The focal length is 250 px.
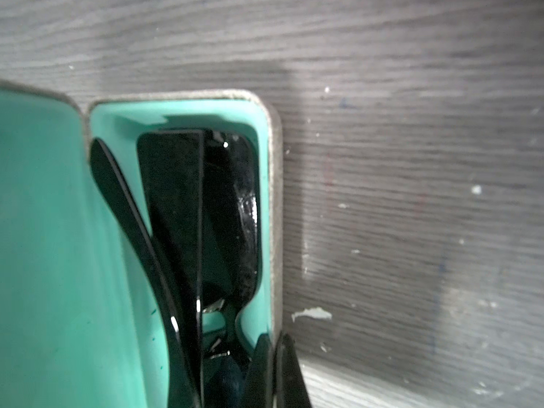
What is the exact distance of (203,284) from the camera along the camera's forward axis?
0.299 feet

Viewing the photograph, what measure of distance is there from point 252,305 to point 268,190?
0.040 metres

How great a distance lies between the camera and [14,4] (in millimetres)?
114

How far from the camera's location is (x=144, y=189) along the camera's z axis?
9.1 cm

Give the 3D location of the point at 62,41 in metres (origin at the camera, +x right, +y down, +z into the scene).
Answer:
(-0.088, -0.064, 0.108)

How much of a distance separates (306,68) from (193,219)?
5.8 cm

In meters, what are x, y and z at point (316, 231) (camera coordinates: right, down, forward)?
(0.015, 0.009, 0.083)

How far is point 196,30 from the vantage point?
0.083m

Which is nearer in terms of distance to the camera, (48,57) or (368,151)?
(368,151)

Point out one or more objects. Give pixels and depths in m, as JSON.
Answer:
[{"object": "tray", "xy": [275, 197], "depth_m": 0.077}]

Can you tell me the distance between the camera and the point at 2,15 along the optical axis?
4.68 inches

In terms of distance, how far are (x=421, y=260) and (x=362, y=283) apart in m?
0.020

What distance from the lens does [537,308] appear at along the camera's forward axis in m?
0.063

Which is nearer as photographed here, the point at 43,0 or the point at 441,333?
the point at 441,333

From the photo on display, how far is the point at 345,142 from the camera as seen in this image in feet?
0.238

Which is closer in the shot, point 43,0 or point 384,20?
point 384,20

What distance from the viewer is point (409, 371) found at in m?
0.082

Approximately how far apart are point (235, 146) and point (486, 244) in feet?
0.250
